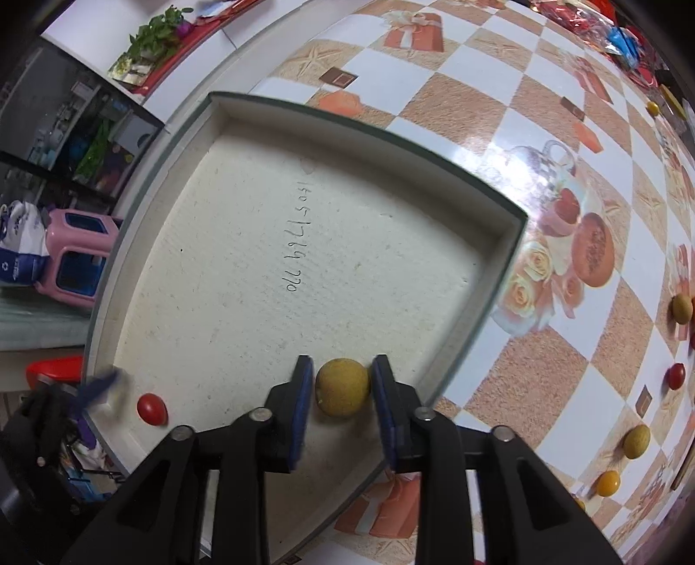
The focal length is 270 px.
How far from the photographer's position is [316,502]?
132mm

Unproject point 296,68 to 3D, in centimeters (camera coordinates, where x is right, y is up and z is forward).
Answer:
(-3.8, 19.4, 16.3)

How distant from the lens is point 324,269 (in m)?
0.140

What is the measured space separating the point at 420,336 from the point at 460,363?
0.030 metres

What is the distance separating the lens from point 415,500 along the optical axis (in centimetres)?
12.4

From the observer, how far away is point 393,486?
0.128 metres

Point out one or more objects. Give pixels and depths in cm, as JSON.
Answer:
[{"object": "round tan fruit", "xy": [342, 387], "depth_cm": 11.2}]

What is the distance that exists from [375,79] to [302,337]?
191 millimetres

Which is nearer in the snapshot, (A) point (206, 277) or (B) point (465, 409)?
(B) point (465, 409)

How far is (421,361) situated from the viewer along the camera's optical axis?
0.129m

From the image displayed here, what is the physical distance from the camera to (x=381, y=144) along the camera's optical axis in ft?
0.393

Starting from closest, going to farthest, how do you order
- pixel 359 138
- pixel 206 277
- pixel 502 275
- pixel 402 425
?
pixel 402 425 < pixel 502 275 < pixel 359 138 < pixel 206 277

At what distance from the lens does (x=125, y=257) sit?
0.475ft

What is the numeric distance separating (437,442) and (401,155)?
12.4 cm

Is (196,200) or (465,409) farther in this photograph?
(196,200)

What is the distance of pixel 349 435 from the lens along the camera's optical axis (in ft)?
0.435

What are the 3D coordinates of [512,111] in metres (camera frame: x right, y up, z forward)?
(0.127, 0.137, 0.130)

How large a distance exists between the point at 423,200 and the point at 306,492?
0.187m
